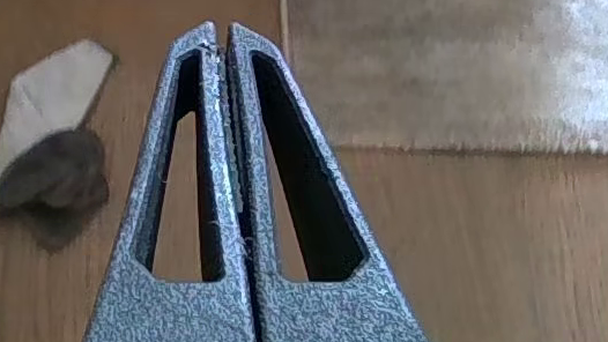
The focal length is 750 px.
What's the depth to the point at (149,6)? Report lengths in cm. Roughly is fine. Answer: The camera is separated from the point at (149,6) by 81cm.
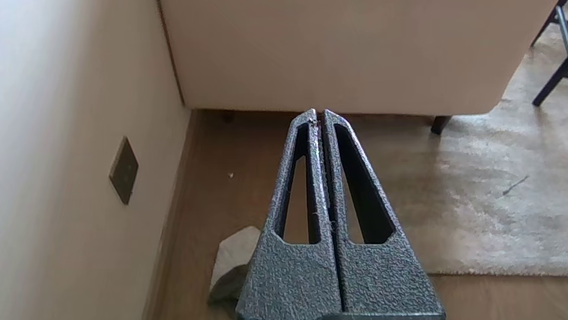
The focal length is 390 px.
What's the depth to the point at (526,302)? Report lengths in cm. Roughly is fine. Answer: The camera is separated from the point at (526,302) by 90cm.
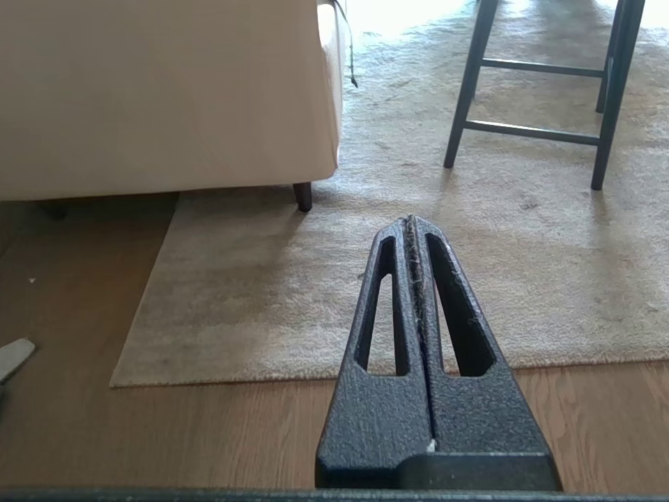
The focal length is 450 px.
What's the depth to the point at (637,56)? Report lengths in cm. Roughly is fine. Answer: The camera is separated from the point at (637,56) by 143cm.
